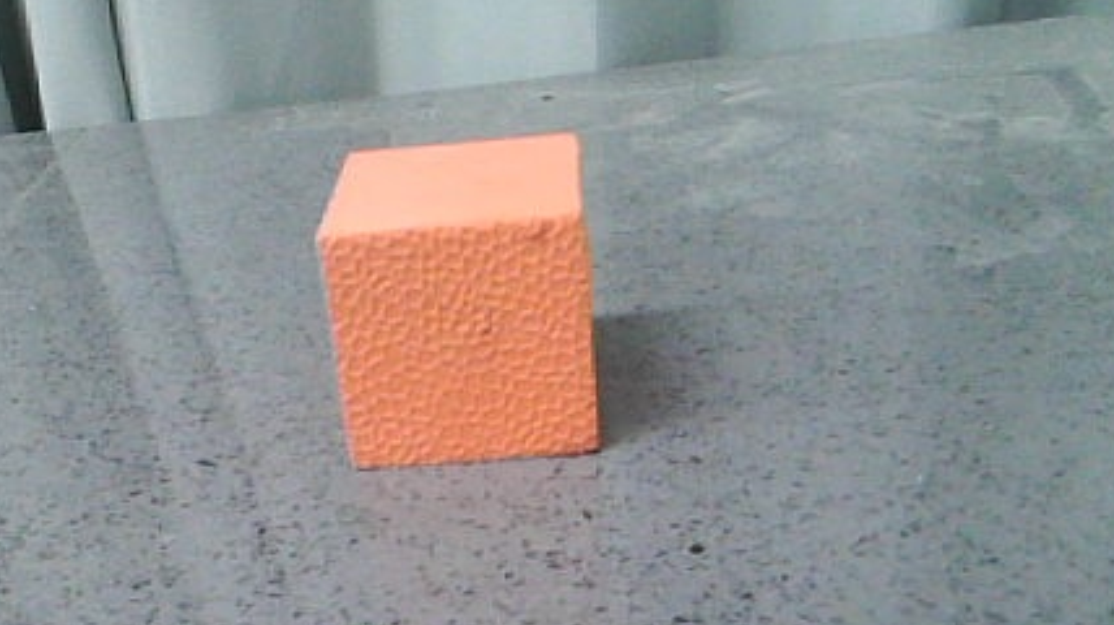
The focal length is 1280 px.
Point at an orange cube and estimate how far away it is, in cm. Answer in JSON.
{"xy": [456, 264], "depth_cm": 28.1}
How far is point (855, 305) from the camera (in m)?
0.36
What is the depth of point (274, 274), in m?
0.43
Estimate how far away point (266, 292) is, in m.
0.42
